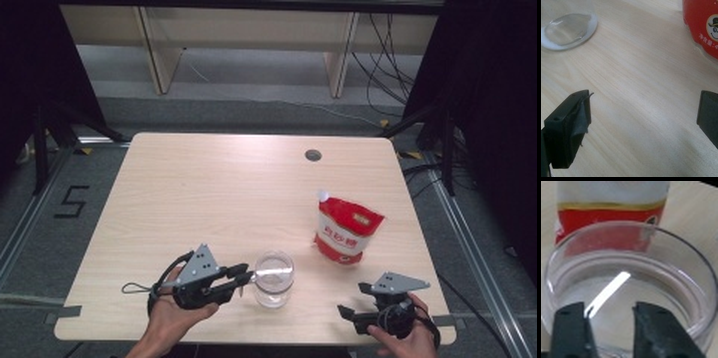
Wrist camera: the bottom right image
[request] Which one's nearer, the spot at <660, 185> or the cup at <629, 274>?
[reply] cup at <629, 274>
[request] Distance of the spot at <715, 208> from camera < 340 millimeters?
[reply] No
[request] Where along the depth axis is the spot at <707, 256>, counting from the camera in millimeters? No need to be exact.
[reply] 379
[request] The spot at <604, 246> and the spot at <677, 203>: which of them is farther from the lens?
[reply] spot at <677, 203>
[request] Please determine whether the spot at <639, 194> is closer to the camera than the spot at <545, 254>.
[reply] Yes
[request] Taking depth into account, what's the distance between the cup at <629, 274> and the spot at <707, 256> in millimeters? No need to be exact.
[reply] 209
